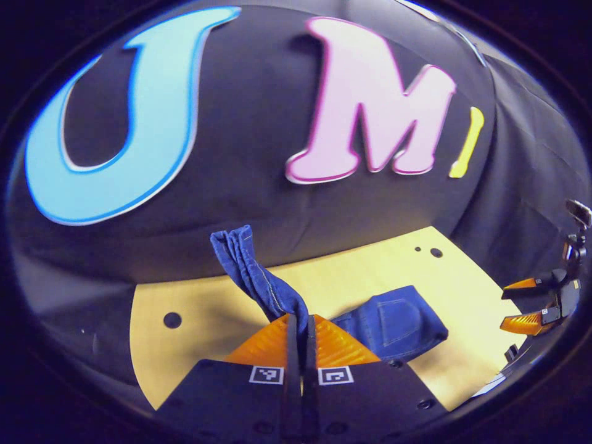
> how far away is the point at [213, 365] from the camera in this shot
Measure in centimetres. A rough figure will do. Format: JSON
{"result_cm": 5}
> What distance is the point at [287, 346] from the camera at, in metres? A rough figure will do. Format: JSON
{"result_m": 0.08}
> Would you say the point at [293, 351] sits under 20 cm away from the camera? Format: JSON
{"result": true}
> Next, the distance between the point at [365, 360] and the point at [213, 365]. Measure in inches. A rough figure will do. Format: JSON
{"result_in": 3}
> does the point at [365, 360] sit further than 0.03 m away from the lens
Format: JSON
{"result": true}
